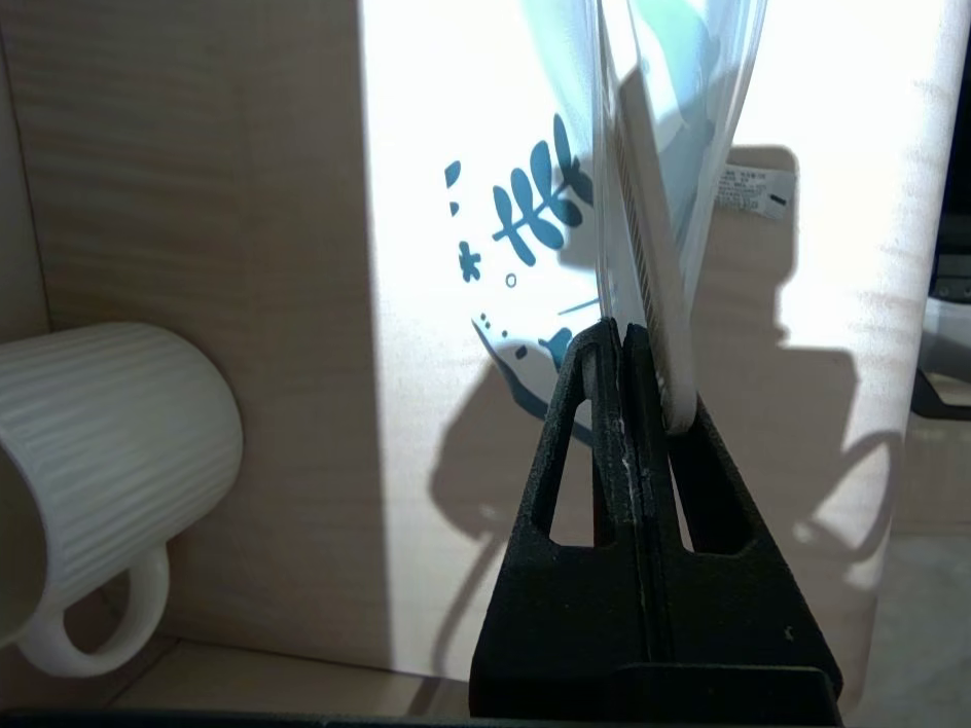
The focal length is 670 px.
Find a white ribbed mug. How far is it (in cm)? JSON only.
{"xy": [73, 426], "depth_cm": 21.0}
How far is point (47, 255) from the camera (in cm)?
28.2
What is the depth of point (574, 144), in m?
0.233
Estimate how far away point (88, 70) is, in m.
0.258
